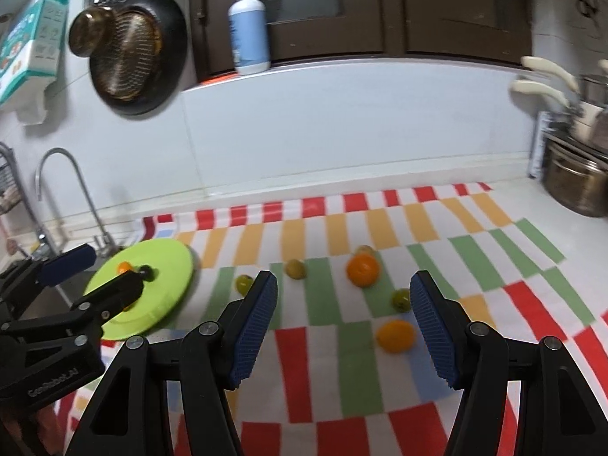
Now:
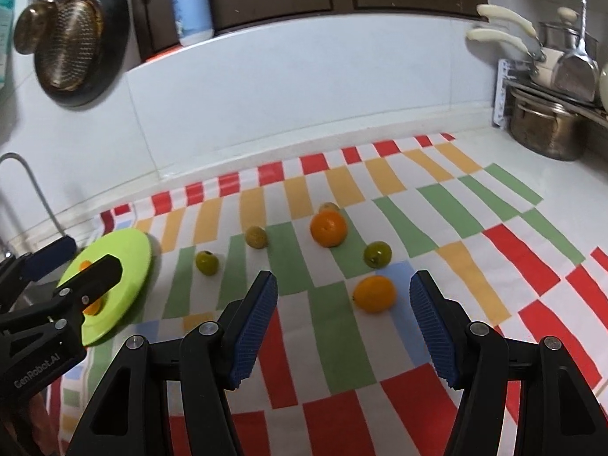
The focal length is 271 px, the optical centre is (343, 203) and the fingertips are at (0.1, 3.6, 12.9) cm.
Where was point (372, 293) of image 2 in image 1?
[394, 334]
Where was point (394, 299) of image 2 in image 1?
[413, 342]
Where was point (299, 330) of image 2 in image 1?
[323, 359]
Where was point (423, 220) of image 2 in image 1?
[449, 271]
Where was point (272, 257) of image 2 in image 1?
[308, 290]
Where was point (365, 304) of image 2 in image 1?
[386, 344]
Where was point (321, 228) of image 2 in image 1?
[355, 269]
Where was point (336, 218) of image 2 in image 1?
[370, 261]
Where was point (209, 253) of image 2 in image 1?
[248, 277]
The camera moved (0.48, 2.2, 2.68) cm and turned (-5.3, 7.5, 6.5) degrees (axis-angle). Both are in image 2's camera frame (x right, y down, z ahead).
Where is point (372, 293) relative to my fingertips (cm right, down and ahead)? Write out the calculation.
Match in image 1: (394, 334)
Lens distortion: too large to triangulate
Estimated depth ≈ 21.9 cm
Right of the camera ≈ 2.4 cm
Down from the camera ≈ 7.6 cm
From the fingertips = (right, down, depth) − fingertips = (2.4, 7.6, 21.9) − (0.1, 3.6, 12.9) = (2.3, 4.0, 9.0) cm
Between the fingers? no
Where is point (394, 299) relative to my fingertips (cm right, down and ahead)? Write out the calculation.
Match in image 1: (413, 342)
Lens distortion: too large to triangulate
Estimated depth ≈ 22.2 cm
Right of the camera ≈ 4.4 cm
Down from the camera ≈ 8.3 cm
From the fingertips = (right, down, depth) − fingertips = (4.4, 8.3, 22.2) − (0.1, 3.6, 12.9) = (4.3, 4.7, 9.3) cm
Between the fingers? no
